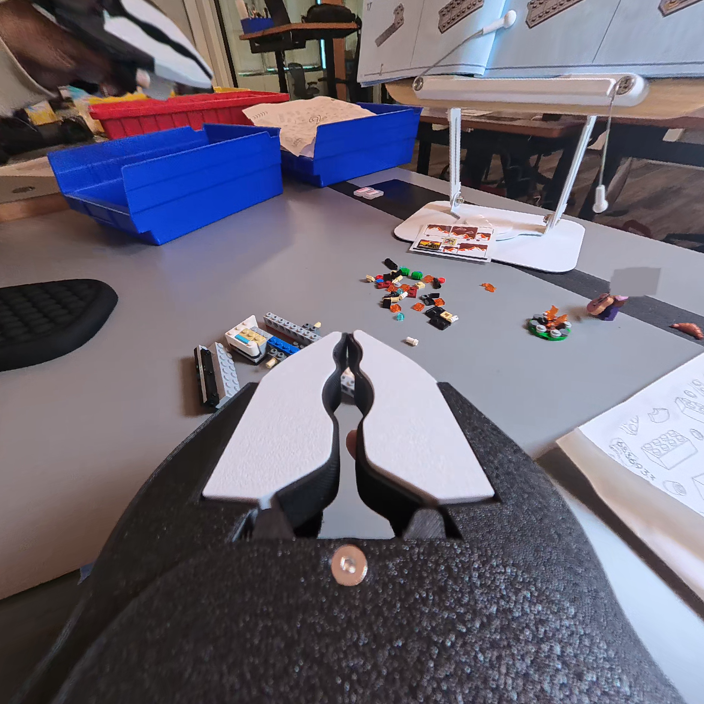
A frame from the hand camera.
is the point at [179, 460] closer than 15 centimeters to the camera
(yes/no)
=> yes
is the point at [71, 192] closer than 30 centimeters to the camera
(yes/no)
=> no
is the point at [268, 458] closer than 10 centimeters to the camera
(yes/no)
=> yes
is the point at [330, 38] closer than 190 centimeters to the camera
(yes/no)
=> no
is the point at [685, 475] closer than 34 centimeters to the camera
(yes/no)
=> yes
